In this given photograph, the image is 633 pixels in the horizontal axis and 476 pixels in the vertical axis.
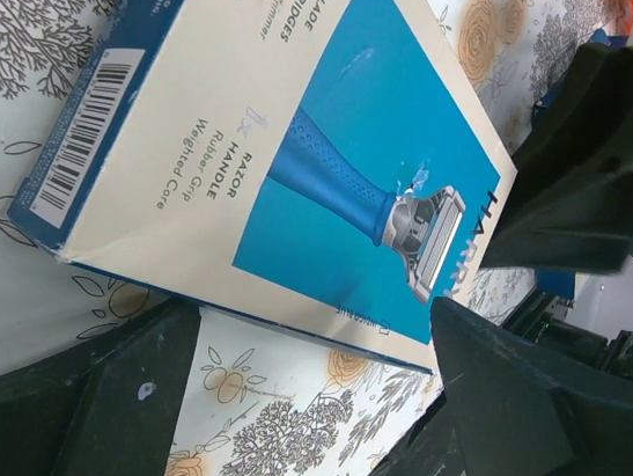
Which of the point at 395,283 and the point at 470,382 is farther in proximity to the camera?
the point at 395,283

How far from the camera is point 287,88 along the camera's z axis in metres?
0.116

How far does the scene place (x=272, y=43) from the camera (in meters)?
0.110

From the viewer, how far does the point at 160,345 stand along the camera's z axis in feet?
0.384

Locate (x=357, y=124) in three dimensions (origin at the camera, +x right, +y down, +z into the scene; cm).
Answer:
(1.2, -3.4, 13.9)

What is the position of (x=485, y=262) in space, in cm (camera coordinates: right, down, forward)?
(9.0, 1.3, 24.1)

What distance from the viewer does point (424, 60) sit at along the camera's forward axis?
0.152 m

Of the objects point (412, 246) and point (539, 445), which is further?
point (412, 246)

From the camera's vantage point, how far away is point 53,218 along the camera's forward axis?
0.090 meters

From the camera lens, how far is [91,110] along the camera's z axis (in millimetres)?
97

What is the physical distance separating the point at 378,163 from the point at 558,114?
0.142 m

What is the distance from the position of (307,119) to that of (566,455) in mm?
95

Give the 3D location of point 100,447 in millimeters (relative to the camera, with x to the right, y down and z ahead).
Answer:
(-41, 40, 84)

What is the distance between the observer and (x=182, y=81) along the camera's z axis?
0.097 meters

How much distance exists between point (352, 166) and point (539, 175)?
0.149m

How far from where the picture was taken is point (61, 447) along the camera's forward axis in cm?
7.2

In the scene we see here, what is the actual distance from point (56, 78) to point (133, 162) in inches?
1.46

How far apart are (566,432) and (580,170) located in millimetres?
181

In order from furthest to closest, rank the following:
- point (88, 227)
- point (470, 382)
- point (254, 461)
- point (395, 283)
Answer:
1. point (254, 461)
2. point (395, 283)
3. point (470, 382)
4. point (88, 227)

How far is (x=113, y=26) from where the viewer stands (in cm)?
10.6

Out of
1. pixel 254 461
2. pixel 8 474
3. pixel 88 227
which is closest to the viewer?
pixel 8 474

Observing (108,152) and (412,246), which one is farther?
(412,246)
